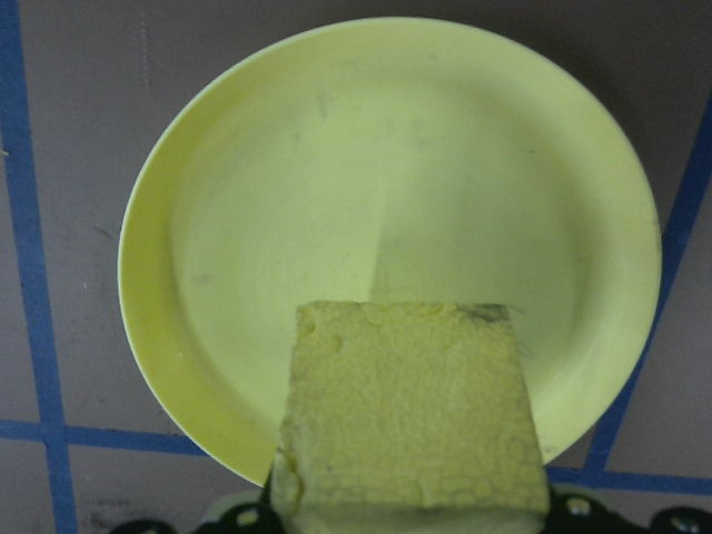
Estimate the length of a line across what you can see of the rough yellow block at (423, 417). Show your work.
Real span ≈ 6.2 cm
Edge pixels: (284, 417), (532, 417)
Span in pixels = 532 − 284 = 248 px
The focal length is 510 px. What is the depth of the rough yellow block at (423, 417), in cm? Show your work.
Distance from the camera = focal length × real span ÷ span in pixels = 510 × 6.2 ÷ 248 = 12.8 cm
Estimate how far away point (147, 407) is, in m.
0.214
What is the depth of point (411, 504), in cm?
11.6
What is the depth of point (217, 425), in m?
0.200
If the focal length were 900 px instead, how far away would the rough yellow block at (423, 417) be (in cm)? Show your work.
Distance from the camera = focal length × real span ÷ span in pixels = 900 × 6.2 ÷ 248 = 22.5 cm
